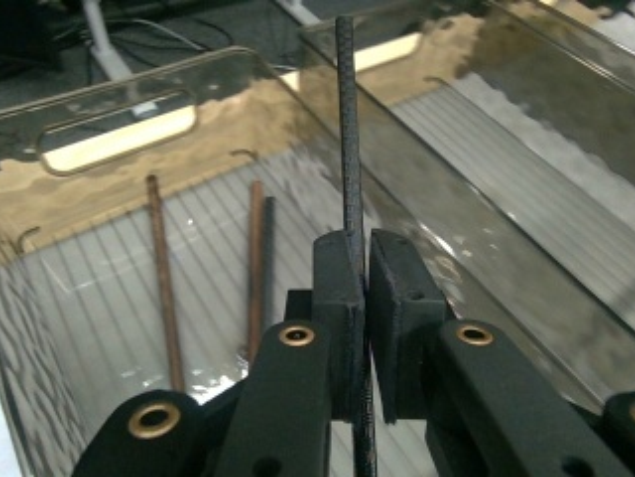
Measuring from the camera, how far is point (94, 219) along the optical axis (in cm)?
24.7

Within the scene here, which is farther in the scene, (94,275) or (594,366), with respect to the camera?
(94,275)

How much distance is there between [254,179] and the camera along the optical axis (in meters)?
0.278

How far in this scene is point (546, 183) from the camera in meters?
0.306

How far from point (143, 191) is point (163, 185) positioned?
0.013 m

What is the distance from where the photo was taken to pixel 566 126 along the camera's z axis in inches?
11.99

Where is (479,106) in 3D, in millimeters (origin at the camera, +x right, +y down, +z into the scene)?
(132, -108, 349)

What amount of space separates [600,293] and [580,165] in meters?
0.100

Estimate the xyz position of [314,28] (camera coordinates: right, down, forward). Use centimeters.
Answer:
(-0.2, -12.6, 25.8)

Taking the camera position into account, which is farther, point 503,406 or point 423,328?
point 423,328

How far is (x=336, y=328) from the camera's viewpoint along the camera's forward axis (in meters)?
0.078

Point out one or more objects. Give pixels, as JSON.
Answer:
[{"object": "chopstick", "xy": [350, 150]}]

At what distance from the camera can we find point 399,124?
21.3cm

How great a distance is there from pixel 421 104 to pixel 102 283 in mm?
265

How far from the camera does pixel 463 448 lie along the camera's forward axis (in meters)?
0.063

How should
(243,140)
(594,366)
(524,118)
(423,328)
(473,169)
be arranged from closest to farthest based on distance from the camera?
(423,328) < (594,366) < (243,140) < (473,169) < (524,118)

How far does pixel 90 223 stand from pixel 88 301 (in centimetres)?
4.9

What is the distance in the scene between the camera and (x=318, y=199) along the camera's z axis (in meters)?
0.244
